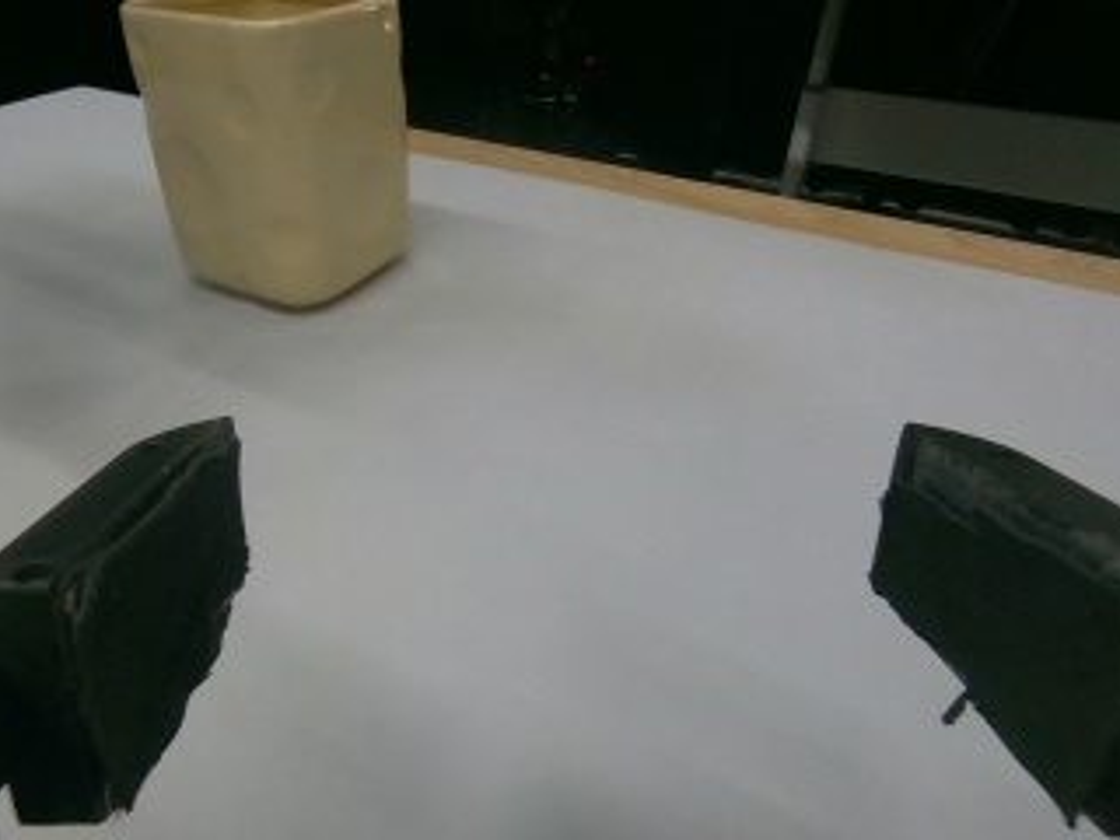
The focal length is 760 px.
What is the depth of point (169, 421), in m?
0.26
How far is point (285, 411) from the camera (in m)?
0.26
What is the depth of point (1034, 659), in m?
0.07
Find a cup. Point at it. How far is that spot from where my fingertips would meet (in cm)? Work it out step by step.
Where the fingertips would meet: at (541, 463), depth ≈ 11.2 cm
Cup: at (274, 148), depth ≈ 26.8 cm
Forward = object depth - fingertip depth = 26.8 - 11.2 = 15.6 cm
Right of the fingertips ≈ -8.2 cm
Down from the fingertips ≈ -10.2 cm
Total distance = √(forward² + right² + down²) = √(15.6² + (-8.2)² + (-10.2)²) = 20.4 cm
